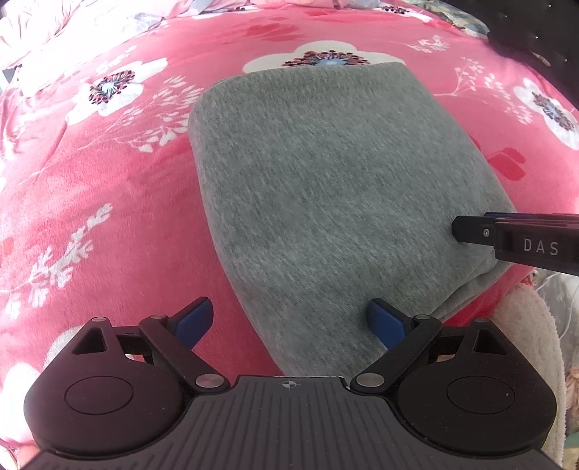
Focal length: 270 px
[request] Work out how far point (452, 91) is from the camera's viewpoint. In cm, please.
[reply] Approximately 31.7 cm.
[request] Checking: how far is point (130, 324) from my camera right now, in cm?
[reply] Approximately 17.2 cm.
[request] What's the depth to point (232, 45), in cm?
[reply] Approximately 39.6 cm.
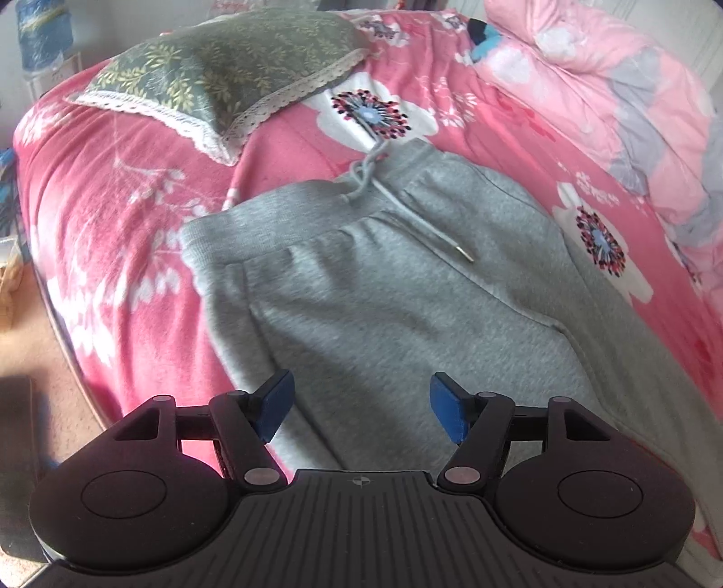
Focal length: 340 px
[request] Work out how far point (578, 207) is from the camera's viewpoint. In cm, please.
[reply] Approximately 48.0 cm.
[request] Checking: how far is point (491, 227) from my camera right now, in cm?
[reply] Approximately 35.4 cm.
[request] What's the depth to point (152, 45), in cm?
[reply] Approximately 28.3 cm.
